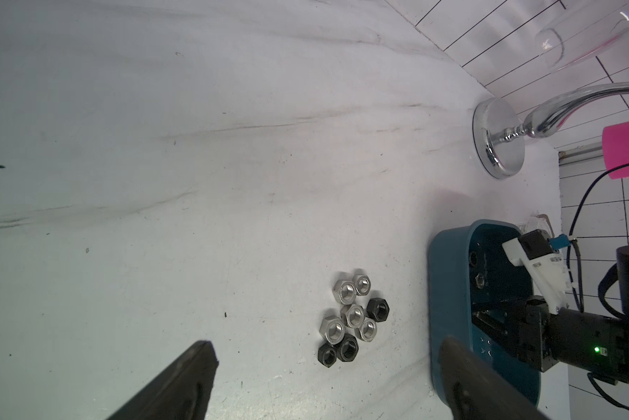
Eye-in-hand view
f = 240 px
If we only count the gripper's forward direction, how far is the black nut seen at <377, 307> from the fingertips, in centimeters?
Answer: Looks like 14.9 centimeters.
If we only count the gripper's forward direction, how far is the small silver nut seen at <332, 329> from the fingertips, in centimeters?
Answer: Looks like 11.6 centimeters.
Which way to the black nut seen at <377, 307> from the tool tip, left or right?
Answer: Should be right.
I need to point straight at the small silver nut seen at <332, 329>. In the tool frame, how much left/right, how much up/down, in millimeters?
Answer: It's 19 millimeters to the right and 137 millimeters down in the gripper's frame.
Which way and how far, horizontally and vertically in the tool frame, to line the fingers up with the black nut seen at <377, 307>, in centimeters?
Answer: The sideways and vertical offset from the gripper's axis to the black nut seen at <377, 307> is 7.6 centimeters to the right and 14.1 centimeters down.
